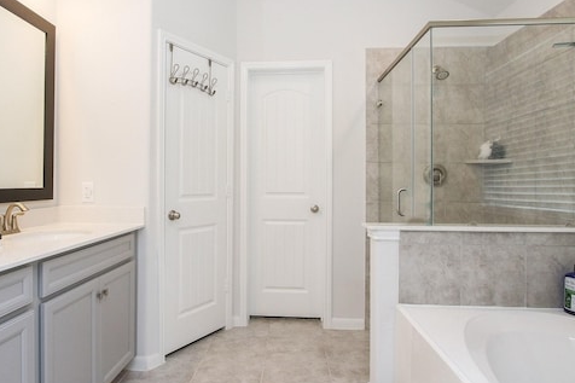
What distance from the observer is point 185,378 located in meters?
2.08

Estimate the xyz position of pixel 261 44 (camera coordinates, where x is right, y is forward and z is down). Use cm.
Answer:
(-23, 288, -124)

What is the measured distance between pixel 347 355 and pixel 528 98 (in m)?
1.94

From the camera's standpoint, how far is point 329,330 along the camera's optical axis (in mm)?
2907

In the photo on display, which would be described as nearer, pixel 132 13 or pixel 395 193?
pixel 132 13

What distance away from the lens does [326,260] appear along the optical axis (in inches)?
117

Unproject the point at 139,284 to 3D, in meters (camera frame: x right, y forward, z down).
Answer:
(-0.93, 2.16, 0.58)

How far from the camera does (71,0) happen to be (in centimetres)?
209

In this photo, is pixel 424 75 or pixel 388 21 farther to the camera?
pixel 388 21

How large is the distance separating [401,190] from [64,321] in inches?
80.5

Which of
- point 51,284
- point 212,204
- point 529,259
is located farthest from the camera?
point 212,204

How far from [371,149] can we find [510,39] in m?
1.17

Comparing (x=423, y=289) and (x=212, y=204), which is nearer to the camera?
(x=423, y=289)

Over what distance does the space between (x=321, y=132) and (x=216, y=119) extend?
90 centimetres

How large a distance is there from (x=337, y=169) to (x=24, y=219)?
2.20 m

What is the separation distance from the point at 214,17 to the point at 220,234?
1.68 meters

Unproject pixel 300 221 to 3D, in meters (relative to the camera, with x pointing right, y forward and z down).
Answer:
(0.10, 3.05, 0.25)

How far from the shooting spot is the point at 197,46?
2.44m

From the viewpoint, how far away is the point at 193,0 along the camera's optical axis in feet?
7.95

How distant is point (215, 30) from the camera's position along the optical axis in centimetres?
263

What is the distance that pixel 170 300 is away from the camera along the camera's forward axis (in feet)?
7.58

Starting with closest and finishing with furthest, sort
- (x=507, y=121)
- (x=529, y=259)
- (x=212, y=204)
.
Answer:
(x=529, y=259)
(x=507, y=121)
(x=212, y=204)

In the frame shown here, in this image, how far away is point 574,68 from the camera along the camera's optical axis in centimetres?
197
